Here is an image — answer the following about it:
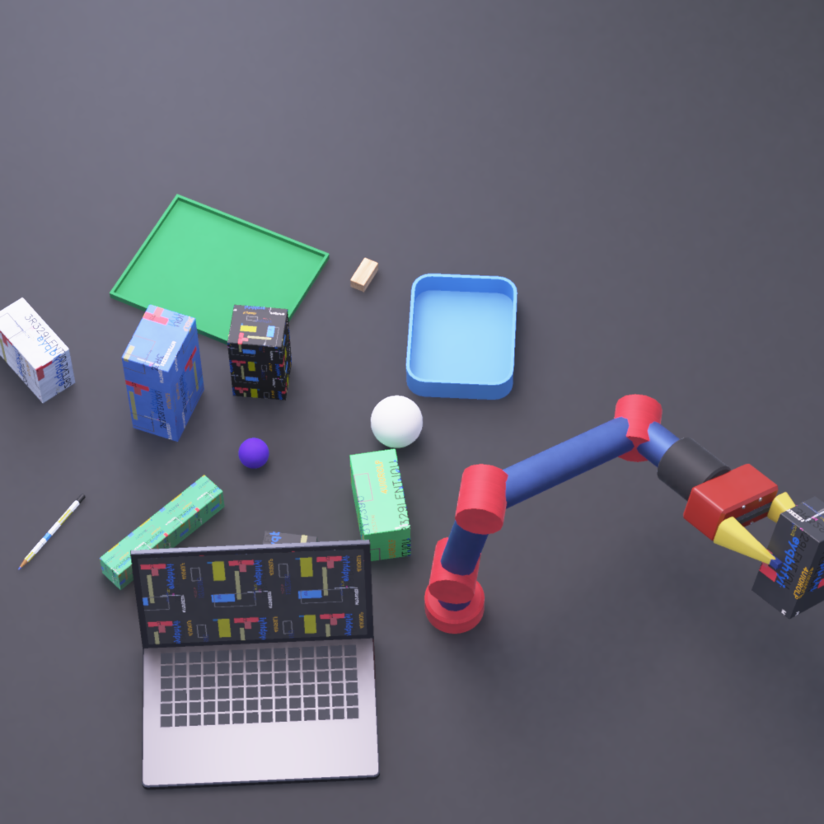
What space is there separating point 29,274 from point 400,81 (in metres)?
0.662

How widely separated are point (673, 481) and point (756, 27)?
1.045 m

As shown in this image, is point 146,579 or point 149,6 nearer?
point 146,579

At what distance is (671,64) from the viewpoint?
4312 millimetres

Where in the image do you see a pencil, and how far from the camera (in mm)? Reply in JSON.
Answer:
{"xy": [53, 530], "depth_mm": 3839}

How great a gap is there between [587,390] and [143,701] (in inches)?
31.17

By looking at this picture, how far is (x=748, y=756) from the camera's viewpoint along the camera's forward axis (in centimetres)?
364.6

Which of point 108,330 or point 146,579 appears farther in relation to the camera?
point 108,330

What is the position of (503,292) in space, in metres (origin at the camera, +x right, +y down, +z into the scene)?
(0.135, -0.176, 4.059)

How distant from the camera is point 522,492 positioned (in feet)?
11.601

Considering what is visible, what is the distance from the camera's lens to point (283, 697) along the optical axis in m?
3.686

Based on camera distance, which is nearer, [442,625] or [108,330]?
[442,625]

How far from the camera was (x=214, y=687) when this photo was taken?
12.123 ft

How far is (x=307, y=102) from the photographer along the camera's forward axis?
4.274m

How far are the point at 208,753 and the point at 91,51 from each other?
4.105 ft

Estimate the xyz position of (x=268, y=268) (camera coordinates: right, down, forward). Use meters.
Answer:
(-0.213, -0.213, 4.094)

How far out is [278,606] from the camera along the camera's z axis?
3.680 meters

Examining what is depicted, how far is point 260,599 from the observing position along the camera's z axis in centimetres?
366.8
